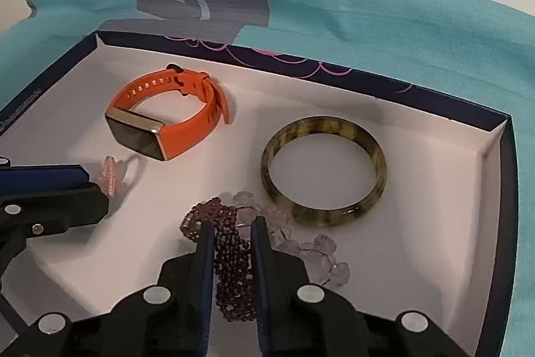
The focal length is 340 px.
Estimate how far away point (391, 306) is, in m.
0.114
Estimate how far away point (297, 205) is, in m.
0.142
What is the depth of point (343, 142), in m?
0.172
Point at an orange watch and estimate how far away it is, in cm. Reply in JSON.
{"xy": [158, 139], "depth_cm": 17.0}
